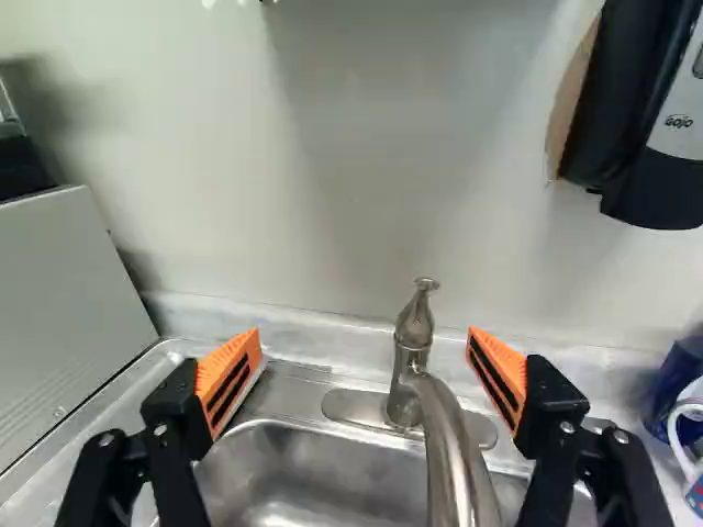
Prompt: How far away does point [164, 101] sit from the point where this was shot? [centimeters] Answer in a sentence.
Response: Point [164, 101] appears at a camera distance of 35.2 centimeters.

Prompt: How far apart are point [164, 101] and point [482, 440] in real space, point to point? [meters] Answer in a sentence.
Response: In the real scene, point [164, 101] and point [482, 440] are separated by 0.643 meters, point to point.

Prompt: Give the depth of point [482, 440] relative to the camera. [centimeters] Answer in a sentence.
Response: Point [482, 440] lies at roughly 36.4 centimeters from the camera.

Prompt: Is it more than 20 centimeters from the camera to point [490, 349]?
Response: No

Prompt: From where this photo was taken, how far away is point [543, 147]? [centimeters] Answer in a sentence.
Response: Relative to the camera, point [543, 147] sits at a depth of 29.3 centimeters.

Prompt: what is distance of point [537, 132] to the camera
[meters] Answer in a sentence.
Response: Relative to the camera, point [537, 132] sits at a depth of 0.287 meters.

